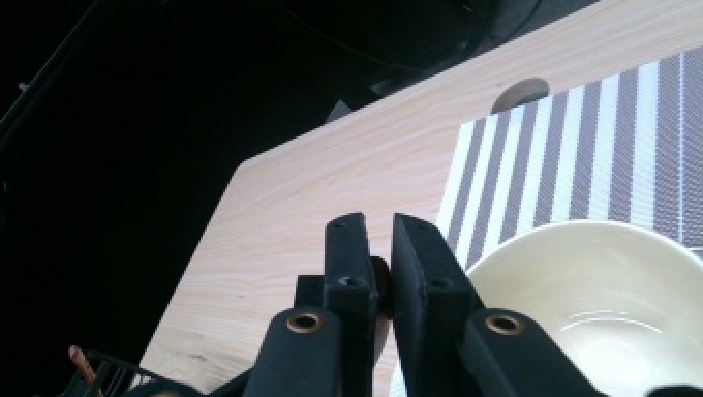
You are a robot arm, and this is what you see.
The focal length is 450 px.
Input: how far is the spot at pixel (443, 50) from the bowl located at (619, 311) in real life
Give it in millimeters. Leave out the unit.
Output: 1584
Input: depth of the bowl located at (619, 311)
Give it in millimeters. Leave out the unit.
Output: 217
Input: Is the camera more than 1000 mm away from the spot at pixel (443, 50)?
Output: yes
Input: Find the distance between the spot at pixel (515, 304) and the spot at pixel (693, 373). Give it in millimeters. Leave out the unit.
Output: 73
Input: Depth of the spot at pixel (447, 288) from the viewer, in millimeters? Leave out the unit.
Output: 75
